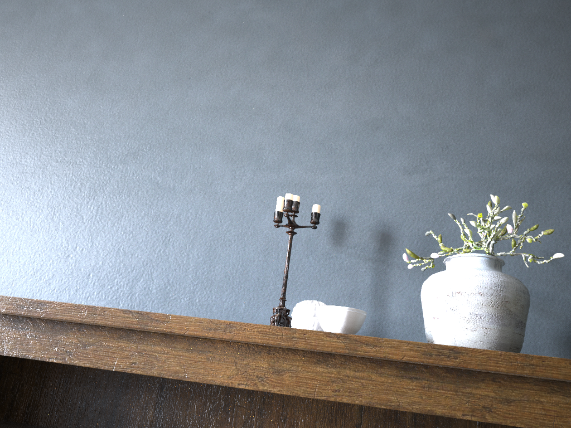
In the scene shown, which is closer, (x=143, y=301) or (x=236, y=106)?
(x=143, y=301)

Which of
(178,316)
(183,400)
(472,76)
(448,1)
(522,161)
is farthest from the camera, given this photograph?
(448,1)

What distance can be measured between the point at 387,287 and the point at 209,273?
561 mm

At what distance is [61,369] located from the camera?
5.00 feet

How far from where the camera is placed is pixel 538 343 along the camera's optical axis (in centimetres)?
137

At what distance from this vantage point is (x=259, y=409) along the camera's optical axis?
139 centimetres

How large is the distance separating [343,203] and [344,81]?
18.3 inches

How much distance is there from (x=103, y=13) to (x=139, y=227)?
99 centimetres

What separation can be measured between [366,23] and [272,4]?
1.23 feet

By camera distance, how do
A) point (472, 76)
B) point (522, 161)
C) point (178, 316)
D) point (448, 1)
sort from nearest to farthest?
point (178, 316)
point (522, 161)
point (472, 76)
point (448, 1)

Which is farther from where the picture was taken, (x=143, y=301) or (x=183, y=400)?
(x=143, y=301)

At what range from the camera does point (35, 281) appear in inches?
66.5

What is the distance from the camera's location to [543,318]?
139 cm

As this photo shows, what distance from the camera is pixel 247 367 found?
1.06 metres

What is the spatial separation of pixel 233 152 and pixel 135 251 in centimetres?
48

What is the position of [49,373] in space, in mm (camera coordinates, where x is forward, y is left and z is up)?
(1526, 729, -469)

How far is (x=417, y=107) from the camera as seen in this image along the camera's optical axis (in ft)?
5.47

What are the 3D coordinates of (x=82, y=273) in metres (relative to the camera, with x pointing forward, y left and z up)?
(1.67, 0.69, -0.18)

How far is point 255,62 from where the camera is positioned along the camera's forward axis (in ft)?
6.03

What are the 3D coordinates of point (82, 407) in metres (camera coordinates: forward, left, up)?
(1.48, 0.61, -0.55)

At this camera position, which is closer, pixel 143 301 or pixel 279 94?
pixel 143 301

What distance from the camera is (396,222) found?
155cm

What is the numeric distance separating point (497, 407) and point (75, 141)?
1.64m
